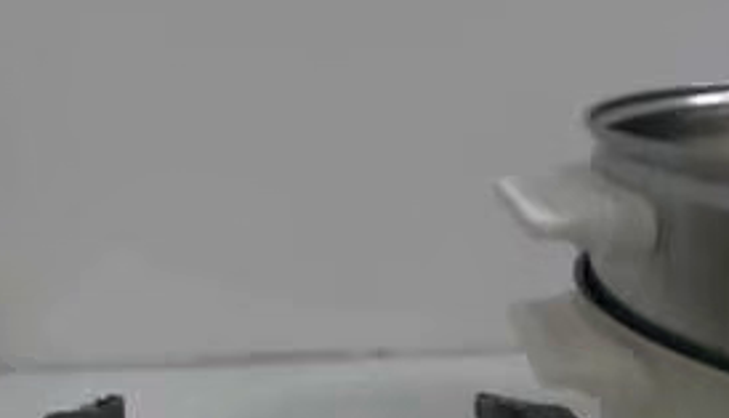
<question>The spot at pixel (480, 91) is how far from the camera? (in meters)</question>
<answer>0.680 meters</answer>
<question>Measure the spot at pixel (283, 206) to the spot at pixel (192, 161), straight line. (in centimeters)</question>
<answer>7.9 centimeters</answer>
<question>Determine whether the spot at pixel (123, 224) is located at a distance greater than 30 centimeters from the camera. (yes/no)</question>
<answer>yes</answer>
